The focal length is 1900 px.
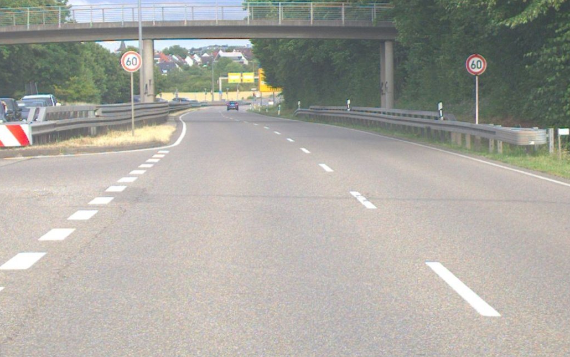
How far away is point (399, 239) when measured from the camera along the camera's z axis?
19.5 metres

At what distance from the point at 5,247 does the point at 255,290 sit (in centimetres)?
453

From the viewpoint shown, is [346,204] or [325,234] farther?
[346,204]

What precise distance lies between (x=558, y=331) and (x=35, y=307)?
371cm

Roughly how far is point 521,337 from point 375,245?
271 inches

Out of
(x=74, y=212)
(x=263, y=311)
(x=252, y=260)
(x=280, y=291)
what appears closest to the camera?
(x=263, y=311)

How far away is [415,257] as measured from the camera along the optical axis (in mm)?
17486

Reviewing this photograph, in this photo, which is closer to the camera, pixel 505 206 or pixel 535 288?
pixel 535 288

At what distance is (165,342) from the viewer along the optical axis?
11.5 m

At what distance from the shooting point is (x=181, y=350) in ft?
36.5

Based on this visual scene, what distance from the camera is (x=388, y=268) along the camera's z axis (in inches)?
647

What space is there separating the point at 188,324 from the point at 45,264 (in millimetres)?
4343

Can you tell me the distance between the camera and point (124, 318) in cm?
1271

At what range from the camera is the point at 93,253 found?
58.3ft

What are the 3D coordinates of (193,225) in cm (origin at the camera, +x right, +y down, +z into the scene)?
(-104, 52, 2150)

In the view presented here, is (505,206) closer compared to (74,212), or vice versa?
(74,212)

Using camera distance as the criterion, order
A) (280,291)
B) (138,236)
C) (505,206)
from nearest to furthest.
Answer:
1. (280,291)
2. (138,236)
3. (505,206)

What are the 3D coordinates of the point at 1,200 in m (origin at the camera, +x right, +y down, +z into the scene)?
(-3.90, 0.31, 26.06)

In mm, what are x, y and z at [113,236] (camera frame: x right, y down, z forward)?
(-1796, 603, 19868)

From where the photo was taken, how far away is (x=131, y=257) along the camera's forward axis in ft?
56.5

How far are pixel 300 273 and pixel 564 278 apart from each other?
2.20 m

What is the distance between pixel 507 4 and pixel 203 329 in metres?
36.4

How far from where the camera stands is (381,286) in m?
14.9
